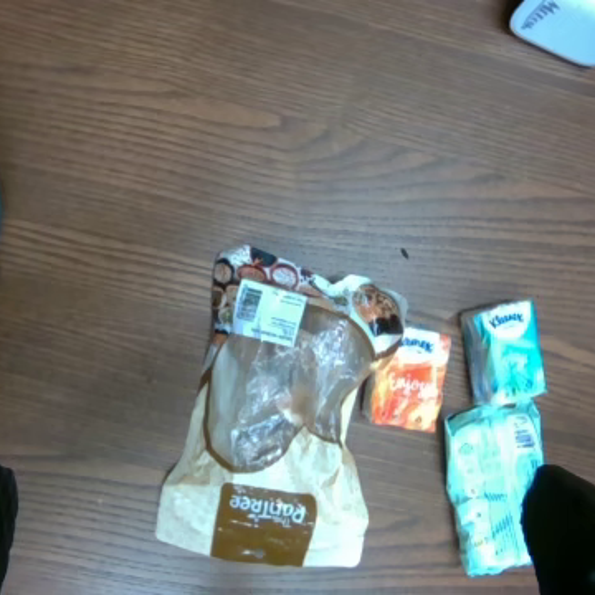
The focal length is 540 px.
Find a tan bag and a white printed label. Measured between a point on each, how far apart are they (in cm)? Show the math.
Tan bag: pixel (260, 498), depth ≈ 37.5 cm
White printed label: pixel (268, 311), depth ≈ 37.7 cm
Difference across the image ≈ 13.1 cm
Depth difference = 37.7 - 37.5 = 0.2 cm
Distance = √(difference across the image² + depth difference²) = √(13.1² + 0.2²) = 13.1 cm
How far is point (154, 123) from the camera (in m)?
0.41
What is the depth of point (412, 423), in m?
0.39
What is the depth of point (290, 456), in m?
0.38
